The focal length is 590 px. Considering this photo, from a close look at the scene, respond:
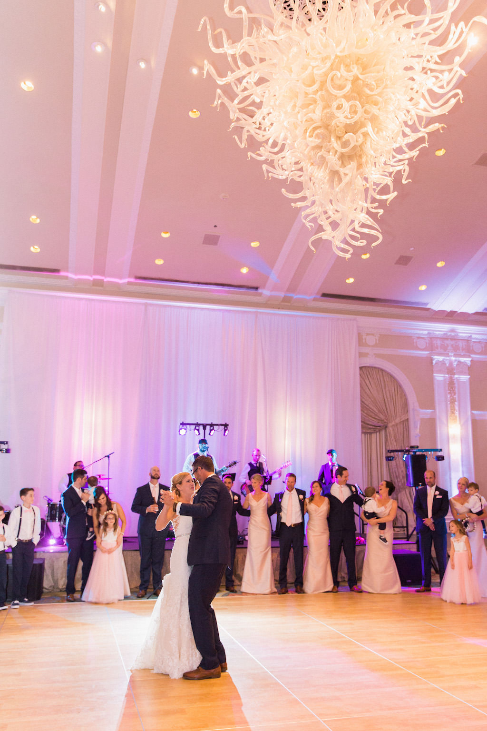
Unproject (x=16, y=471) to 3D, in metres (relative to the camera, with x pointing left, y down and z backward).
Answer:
(3.58, 1.67, -9.23)

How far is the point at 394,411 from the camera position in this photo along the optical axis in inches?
461

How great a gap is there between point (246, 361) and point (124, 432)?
2.57 m

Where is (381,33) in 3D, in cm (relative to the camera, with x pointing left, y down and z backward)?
(-77, -186, -328)

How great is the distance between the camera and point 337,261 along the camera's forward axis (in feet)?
33.8

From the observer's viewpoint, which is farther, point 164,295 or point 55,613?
point 164,295

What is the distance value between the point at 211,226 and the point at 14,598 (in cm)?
594

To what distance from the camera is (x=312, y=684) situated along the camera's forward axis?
421cm

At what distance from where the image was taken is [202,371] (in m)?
10.6

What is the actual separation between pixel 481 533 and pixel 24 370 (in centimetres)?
742

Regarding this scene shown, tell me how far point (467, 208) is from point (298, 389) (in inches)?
166

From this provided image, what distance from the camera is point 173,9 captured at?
20.5ft

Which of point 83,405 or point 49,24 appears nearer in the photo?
point 49,24

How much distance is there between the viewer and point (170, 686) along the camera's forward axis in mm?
4055

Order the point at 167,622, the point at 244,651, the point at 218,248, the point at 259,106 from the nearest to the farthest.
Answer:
the point at 167,622, the point at 244,651, the point at 259,106, the point at 218,248

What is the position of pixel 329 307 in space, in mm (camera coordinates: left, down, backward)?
(-1693, -1143, -11492)

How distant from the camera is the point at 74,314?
1016 cm

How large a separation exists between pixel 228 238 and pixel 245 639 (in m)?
6.25

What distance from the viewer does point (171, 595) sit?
4.27 metres

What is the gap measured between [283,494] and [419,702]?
4.49m

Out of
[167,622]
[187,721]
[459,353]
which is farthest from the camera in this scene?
[459,353]

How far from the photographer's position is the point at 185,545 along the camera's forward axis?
4.37 metres

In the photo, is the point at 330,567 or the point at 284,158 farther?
the point at 330,567
